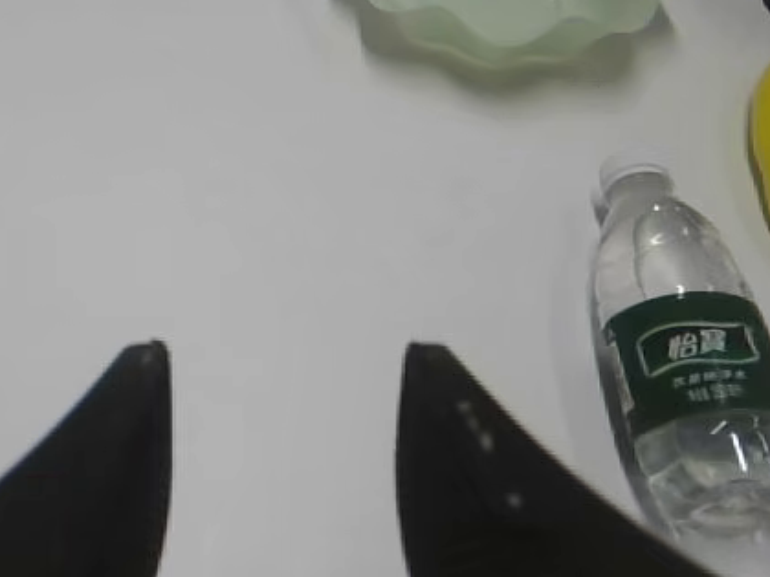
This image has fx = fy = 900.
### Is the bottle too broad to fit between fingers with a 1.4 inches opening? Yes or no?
yes

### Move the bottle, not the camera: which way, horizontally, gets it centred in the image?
left

